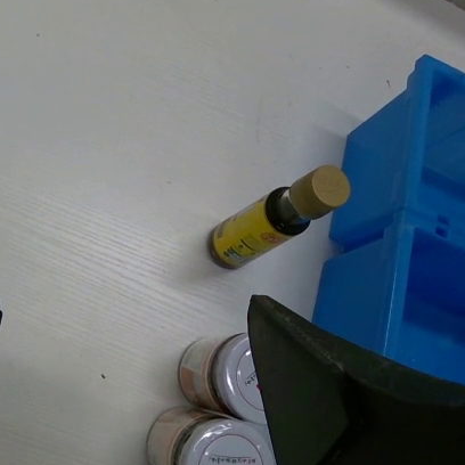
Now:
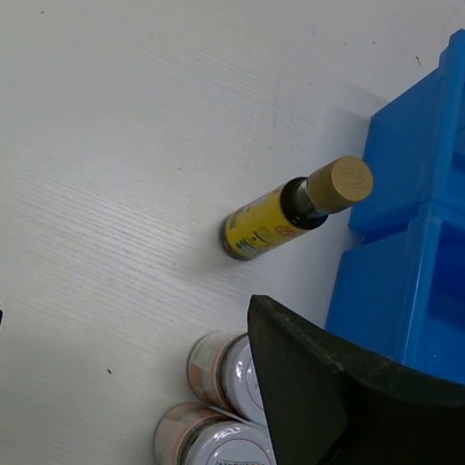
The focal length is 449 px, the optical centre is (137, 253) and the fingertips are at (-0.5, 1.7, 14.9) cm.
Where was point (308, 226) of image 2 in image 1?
[292, 232]
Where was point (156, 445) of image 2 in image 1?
[149, 448]
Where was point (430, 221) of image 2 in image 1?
[403, 228]
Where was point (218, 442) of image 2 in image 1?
[210, 438]
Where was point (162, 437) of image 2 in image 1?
[155, 439]
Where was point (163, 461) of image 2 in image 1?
[157, 462]
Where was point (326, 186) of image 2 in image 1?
[307, 193]
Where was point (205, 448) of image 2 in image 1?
[198, 444]
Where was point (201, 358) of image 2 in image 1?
[192, 362]
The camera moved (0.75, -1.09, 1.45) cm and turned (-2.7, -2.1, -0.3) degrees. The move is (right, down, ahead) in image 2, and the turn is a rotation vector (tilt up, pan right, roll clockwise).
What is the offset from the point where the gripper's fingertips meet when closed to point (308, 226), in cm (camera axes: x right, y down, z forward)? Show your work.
Same point in image 1: (292, 232)
Lens distortion: small
Corrected for the turn = (292, 232) rotated by (2.7, 2.1, 0.3) degrees = (311, 211)
Disparity in y = 211 - 226 = -15 px
Pixels from centre = 211 - 253 = -42 px
Depth = (focal length * move down - pixels from centre * move ahead) / disparity = (449 * (-1.09) - (-42) * 1.45) / (-15) = (-489.41 - (-60.9)) / (-15) = -428.51 / (-15) = 28.6 cm
Right of the camera = (x - centre x) * depth / focal length = (308 - 137) * 28.6 / 449 = 10.9 cm
Down from the camera = (y - centre y) * depth / focal length = (226 - 253) * 28.6 / 449 = -1.7 cm
Offset = (right, down, depth) - fingertips = (10.9, -1.7, 28.6) - (-0.5, 1.7, 14.9) = (11.4, -3.4, 13.7) cm
If I closed now, would that point be between the fingertips? no
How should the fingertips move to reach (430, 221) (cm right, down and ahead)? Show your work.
Same point in image 1: (403, 228)
Lens distortion: small
Corrected for the turn = (403, 228) rotated by (2.7, 2.1, 0.3) degrees = (427, 207)
Disparity in y = 207 - 221 = -14 px
Pixels from centre = 207 - 253 = -46 px
Depth = (focal length * move down - pixels from centre * move ahead) / disparity = (449 * (-1.09) - (-46) * 1.45) / (-14) = (-489.41 - (-66.7)) / (-14) = -422.71 / (-14) = 30.2 cm
Right of the camera ~ 20.0 cm
Down from the camera ~ -2.2 cm
Offset = (right, down, depth) - fingertips = (20.0, -2.2, 30.2) - (-0.5, 1.7, 14.9) = (20.5, -3.9, 15.3) cm
If I closed now, would that point be between the fingertips? no
